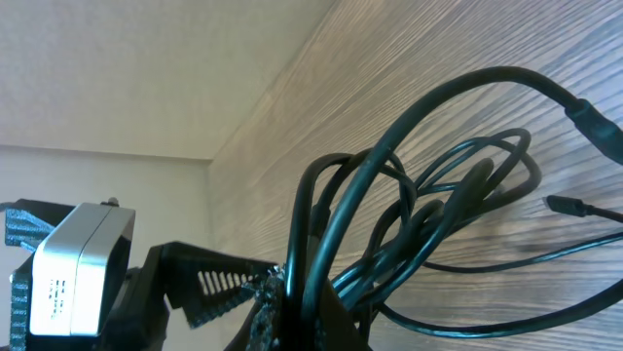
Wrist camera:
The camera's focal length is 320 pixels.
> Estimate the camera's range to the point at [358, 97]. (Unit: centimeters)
44.2cm.
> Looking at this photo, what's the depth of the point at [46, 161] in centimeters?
83.9cm.
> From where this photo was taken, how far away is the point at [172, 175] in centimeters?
101.4cm.
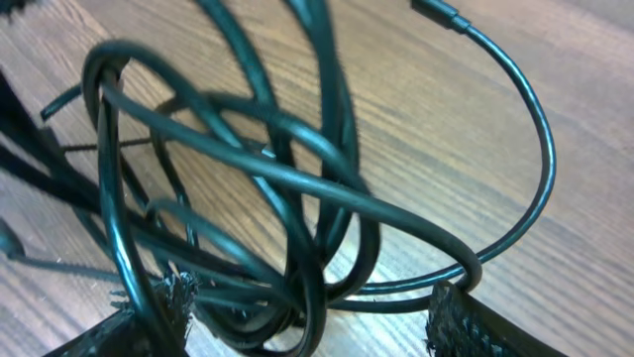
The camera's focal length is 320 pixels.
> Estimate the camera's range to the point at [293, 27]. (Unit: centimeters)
34.3cm.
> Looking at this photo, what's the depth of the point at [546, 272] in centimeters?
23.2cm.
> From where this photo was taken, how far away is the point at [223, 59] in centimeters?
32.4cm.
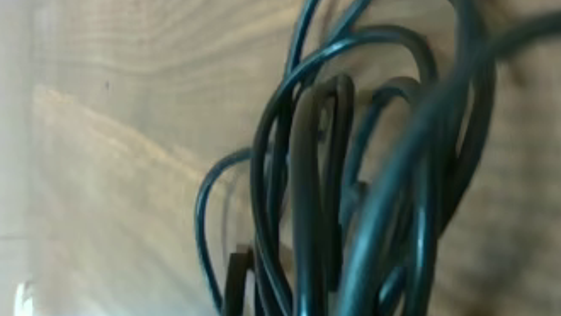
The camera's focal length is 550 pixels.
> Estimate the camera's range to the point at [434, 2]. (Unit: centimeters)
15.3cm.
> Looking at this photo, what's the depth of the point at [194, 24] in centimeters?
30.3cm.
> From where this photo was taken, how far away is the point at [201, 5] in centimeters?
29.4cm.
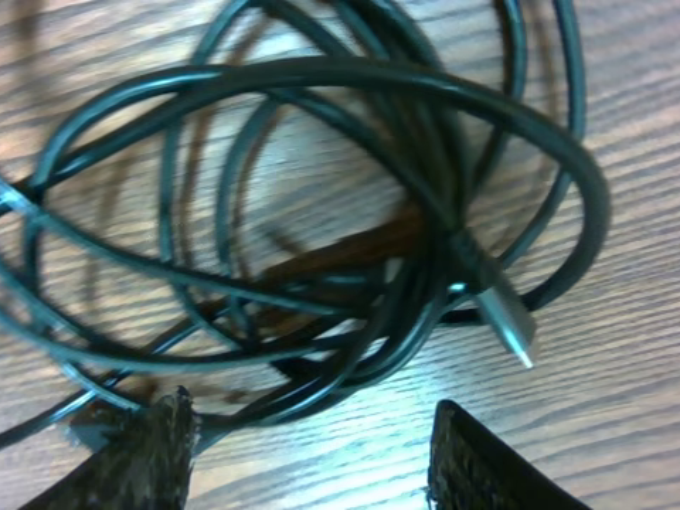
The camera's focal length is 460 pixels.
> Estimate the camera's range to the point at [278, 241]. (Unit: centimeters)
14.1cm.
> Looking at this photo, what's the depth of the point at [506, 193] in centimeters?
13.3cm.
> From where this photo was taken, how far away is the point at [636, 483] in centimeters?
16.3cm.
